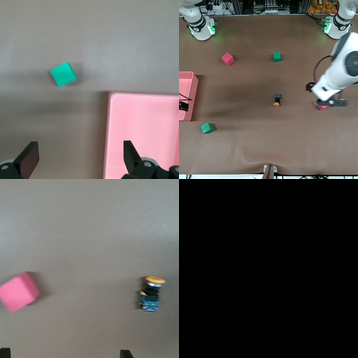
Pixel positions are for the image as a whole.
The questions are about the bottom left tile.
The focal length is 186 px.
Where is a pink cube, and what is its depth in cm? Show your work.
Position in the image: (17, 292)
Endpoints: (2, 302), (35, 282)
Span in the image = sqrt((35 - 2)^2 + (302 - 282)^2) = 39 px
True span ≈ 8.3 cm
Depth = focal length * true span / span in the image = 186 * 8.3 / 39 = 39.6 cm
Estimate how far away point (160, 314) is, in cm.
45.8
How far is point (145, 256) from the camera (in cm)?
42.0
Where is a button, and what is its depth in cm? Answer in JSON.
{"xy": [151, 293], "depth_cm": 41.6}
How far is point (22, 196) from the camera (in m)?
0.386
